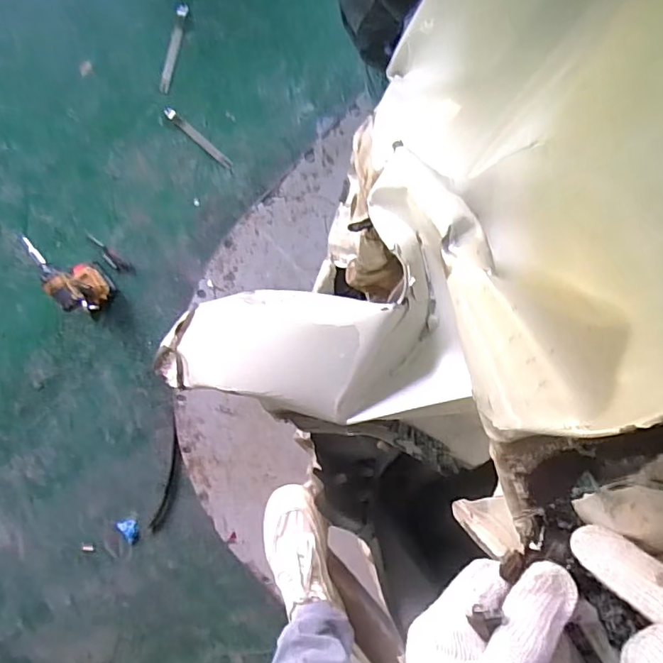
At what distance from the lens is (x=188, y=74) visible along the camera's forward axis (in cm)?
143.2

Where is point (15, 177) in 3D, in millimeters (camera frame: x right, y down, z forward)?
(-872, -424, 1492)

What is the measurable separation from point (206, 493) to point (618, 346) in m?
1.414

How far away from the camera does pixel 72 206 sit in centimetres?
150.1

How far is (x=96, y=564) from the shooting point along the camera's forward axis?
1689mm

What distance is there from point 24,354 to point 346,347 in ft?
5.076

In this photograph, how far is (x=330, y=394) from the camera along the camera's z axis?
339 mm

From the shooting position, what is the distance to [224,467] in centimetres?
148.4

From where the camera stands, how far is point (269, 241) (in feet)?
4.393

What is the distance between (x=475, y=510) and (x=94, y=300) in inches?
53.61

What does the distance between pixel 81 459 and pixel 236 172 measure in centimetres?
96.8

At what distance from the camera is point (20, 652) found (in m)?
1.685

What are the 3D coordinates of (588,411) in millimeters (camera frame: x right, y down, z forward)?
(113, 35, 238)

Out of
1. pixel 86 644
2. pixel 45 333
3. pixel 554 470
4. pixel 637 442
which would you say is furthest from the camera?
pixel 86 644

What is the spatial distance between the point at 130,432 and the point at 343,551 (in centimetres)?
89.7

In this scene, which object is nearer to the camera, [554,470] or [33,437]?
[554,470]

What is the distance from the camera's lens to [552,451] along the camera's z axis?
267 mm

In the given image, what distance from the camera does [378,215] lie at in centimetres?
36.0

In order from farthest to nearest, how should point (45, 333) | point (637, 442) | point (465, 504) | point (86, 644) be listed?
point (86, 644) > point (45, 333) > point (465, 504) > point (637, 442)

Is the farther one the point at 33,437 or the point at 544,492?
the point at 33,437

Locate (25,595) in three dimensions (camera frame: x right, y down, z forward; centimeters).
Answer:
(-94.4, 81.2, 166.6)

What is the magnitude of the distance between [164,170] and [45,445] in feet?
2.917

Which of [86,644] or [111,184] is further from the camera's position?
[86,644]
